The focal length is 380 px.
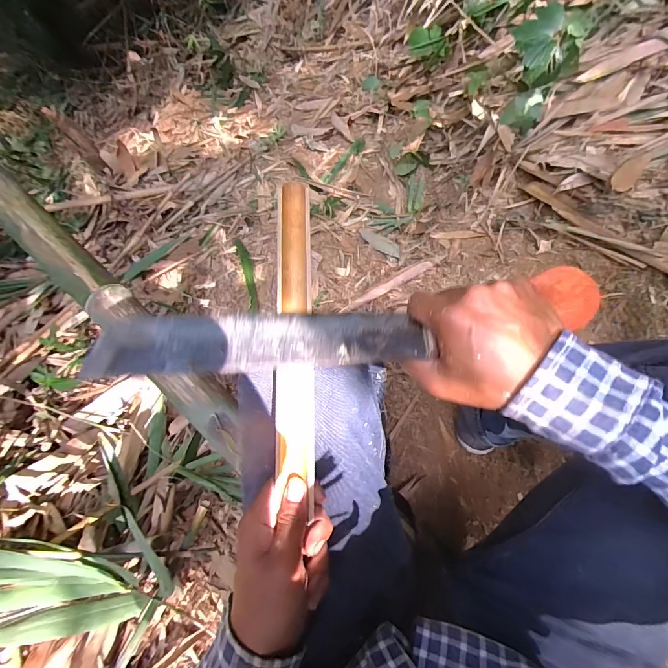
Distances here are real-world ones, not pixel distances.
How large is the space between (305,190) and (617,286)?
0.704m

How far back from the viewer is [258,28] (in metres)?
2.285

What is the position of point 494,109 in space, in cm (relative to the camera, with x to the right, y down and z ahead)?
(43.9, -61.4, 105.1)

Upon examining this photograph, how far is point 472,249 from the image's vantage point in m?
0.952

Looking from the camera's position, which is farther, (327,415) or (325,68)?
(325,68)

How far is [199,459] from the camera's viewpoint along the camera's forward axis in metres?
0.727

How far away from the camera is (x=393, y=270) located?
1.027m

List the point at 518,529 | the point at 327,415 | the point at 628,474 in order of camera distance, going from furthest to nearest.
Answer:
1. the point at 518,529
2. the point at 327,415
3. the point at 628,474

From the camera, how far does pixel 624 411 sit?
0.232 m

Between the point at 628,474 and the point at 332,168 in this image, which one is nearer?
the point at 628,474

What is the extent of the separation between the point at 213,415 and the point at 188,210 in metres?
1.197

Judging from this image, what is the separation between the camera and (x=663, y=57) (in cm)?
85.3

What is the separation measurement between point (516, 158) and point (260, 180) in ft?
3.536

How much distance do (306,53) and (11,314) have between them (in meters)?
1.835

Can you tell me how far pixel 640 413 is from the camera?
0.230m

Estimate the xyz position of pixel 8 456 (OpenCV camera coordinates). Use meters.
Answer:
(-0.697, 0.261, 0.822)

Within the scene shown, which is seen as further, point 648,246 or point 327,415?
point 648,246

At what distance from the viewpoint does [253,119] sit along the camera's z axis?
83.82 inches

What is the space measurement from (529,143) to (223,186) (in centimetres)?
120.0

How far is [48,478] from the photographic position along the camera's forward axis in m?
0.794

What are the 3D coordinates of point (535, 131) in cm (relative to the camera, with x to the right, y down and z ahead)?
(49.6, -49.9, 94.4)

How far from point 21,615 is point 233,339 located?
646mm

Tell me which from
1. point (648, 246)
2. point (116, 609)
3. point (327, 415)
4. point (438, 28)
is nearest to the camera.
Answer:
point (327, 415)
